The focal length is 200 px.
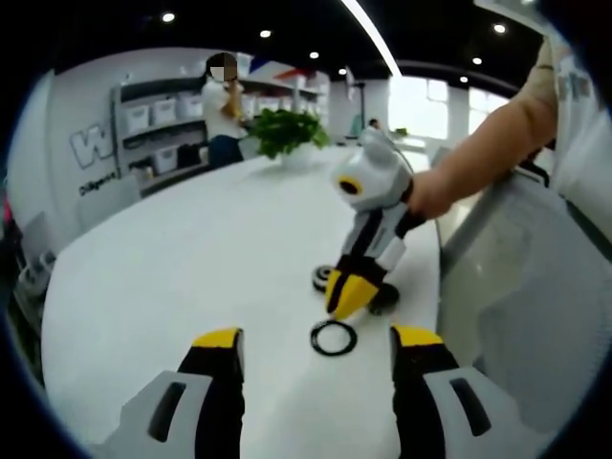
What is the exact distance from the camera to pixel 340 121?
4.49 metres

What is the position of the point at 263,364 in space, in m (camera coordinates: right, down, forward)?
(-0.050, 0.131, 0.172)

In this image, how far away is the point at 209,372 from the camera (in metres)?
0.06

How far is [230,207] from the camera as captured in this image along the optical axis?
534mm

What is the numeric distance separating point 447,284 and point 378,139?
26.5cm

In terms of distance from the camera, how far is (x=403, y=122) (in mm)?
4058

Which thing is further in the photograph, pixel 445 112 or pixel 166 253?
pixel 445 112

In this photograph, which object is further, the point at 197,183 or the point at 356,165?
the point at 197,183

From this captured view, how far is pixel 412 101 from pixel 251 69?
368.6 centimetres

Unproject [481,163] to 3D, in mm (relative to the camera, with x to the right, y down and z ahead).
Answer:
(218, -92, 184)

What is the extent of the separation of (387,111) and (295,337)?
5361 millimetres

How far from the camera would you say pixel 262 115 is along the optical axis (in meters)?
0.77

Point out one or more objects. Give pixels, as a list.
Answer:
- ring [334, 337]

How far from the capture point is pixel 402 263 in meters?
0.30

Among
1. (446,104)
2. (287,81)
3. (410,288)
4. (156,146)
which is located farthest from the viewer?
(446,104)

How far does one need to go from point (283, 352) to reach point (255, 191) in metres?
0.56

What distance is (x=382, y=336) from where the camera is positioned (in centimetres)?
19.6

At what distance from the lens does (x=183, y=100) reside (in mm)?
1442
